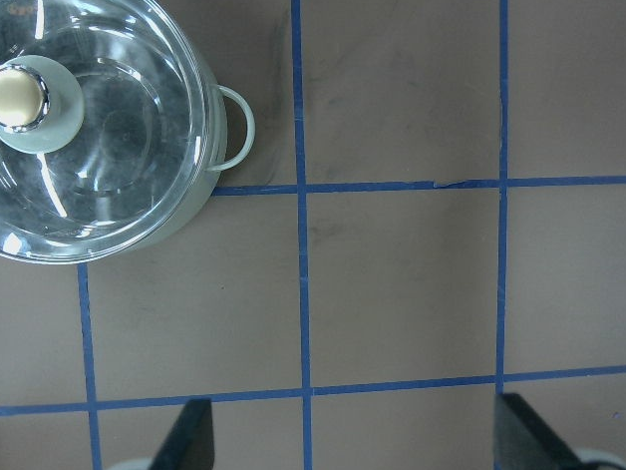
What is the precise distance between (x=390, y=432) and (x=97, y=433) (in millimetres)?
338

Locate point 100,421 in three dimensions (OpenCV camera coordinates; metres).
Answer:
(-0.240, 0.211, 0.523)

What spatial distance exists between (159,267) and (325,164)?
0.216 m

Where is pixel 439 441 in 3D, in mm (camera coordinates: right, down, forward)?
(153, 251, 559)

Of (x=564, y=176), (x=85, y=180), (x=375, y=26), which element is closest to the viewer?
(x=85, y=180)

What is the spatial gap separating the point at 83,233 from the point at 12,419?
27.0 cm

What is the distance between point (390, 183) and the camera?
522 mm

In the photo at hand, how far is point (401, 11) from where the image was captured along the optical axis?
0.504 meters

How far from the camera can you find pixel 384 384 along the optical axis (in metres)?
0.546

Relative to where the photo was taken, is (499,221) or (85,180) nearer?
(85,180)

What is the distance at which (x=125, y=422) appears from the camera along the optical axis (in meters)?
0.526

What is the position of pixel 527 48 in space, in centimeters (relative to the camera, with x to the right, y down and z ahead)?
(24.5, -21.3, 51.9)

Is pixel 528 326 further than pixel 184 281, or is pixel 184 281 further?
pixel 528 326

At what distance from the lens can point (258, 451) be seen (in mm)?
542

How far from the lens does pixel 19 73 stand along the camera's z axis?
0.986ft

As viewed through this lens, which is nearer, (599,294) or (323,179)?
(323,179)

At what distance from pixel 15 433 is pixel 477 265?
1.835ft

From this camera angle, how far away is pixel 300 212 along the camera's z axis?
51.7 centimetres

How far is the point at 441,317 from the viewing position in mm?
543

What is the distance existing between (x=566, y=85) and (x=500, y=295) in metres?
0.256

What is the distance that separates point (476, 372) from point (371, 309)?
0.153m

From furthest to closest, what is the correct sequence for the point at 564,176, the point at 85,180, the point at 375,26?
the point at 564,176, the point at 375,26, the point at 85,180

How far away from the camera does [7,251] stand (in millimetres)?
380
